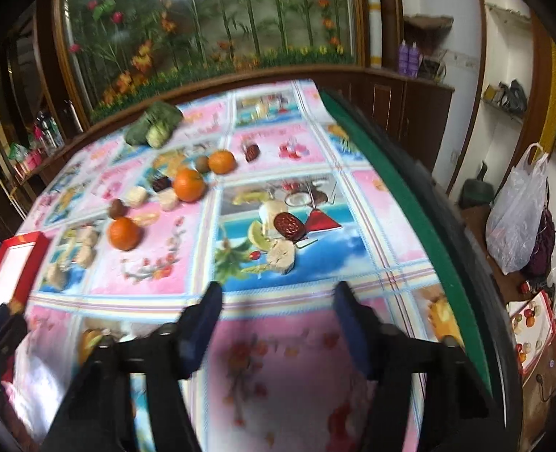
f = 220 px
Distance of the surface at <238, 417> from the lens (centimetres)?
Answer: 9 cm
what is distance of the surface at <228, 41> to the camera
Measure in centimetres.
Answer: 87 cm
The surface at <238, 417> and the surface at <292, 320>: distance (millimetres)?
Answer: 72 mm
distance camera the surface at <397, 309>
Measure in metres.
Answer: 0.13 m
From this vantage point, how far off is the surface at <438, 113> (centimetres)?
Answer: 96 cm
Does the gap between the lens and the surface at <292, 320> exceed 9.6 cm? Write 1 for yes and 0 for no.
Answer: 1
